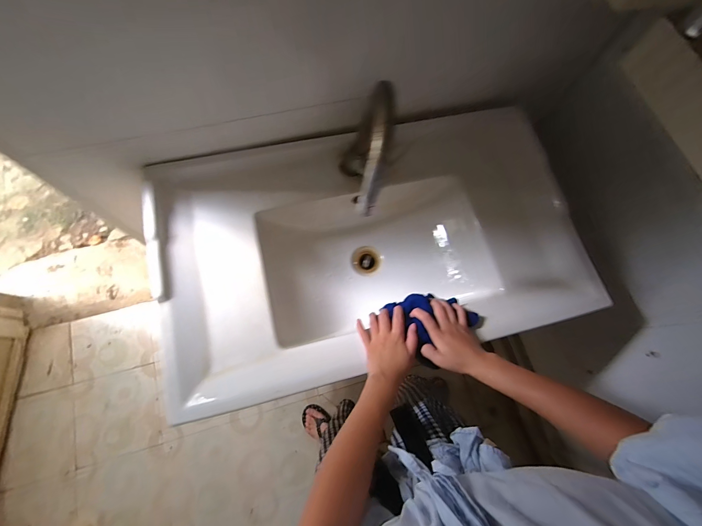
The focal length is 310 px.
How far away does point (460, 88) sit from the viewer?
30.75 inches

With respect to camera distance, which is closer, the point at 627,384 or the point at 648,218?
the point at 648,218

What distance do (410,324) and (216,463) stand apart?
1047 mm

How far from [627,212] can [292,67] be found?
0.76 metres

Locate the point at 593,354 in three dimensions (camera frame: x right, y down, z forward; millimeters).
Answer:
(627, 237, 799)

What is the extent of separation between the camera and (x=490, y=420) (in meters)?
1.17

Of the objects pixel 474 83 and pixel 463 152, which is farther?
pixel 463 152

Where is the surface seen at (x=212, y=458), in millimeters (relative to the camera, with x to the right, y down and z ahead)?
(-506, 713, 1125)

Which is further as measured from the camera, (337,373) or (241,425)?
(241,425)

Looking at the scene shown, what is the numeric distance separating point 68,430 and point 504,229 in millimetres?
1610

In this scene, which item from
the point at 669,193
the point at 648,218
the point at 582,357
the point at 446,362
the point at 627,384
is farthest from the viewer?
the point at 582,357

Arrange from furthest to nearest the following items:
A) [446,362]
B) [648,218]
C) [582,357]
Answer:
[582,357]
[648,218]
[446,362]

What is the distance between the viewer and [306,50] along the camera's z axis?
26.50 inches

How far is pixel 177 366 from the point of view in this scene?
0.50 meters

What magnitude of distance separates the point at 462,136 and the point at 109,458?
5.220ft

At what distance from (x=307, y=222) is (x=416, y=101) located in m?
0.52

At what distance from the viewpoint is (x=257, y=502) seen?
1.10 m

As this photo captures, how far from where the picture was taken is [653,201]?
1.867 ft

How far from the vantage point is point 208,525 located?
41.71 inches

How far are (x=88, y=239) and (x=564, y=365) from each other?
1927 mm

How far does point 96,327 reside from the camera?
3.949ft

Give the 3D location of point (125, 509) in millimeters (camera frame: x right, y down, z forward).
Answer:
(-783, 857, 1074)

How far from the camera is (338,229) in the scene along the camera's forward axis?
709mm
